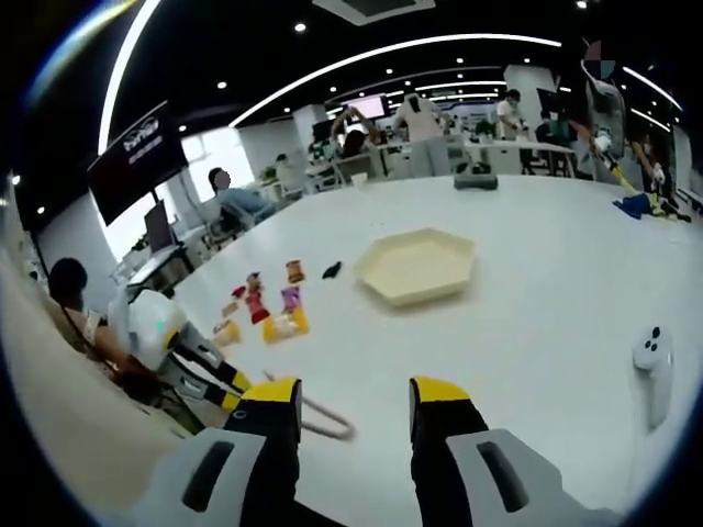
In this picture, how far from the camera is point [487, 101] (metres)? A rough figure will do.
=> 4.10
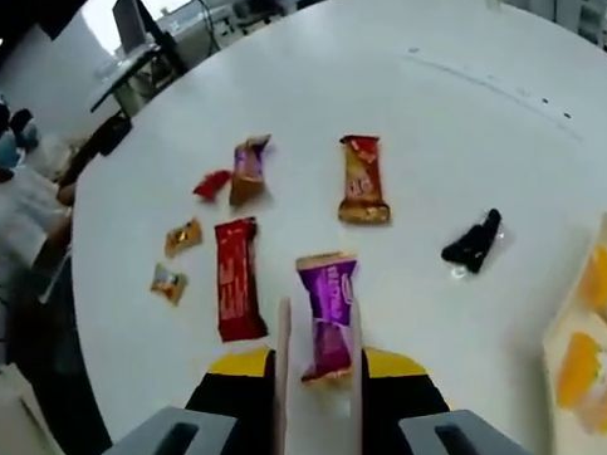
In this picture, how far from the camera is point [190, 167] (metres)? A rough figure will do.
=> 0.30
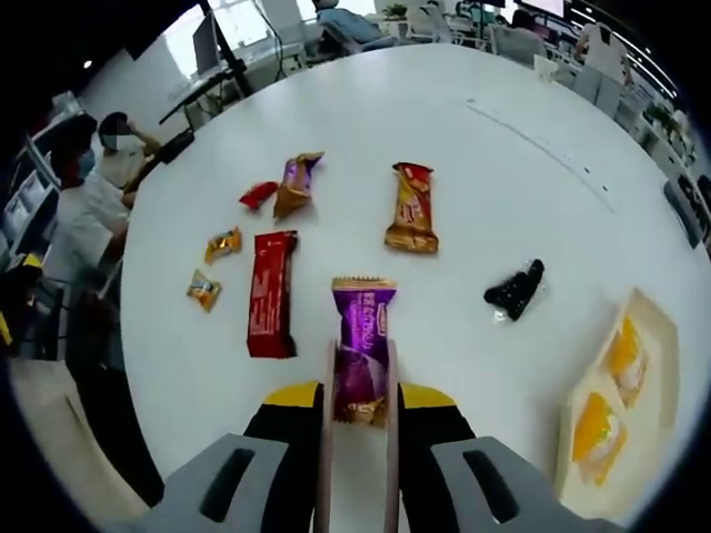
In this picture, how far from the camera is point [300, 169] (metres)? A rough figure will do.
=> 0.19
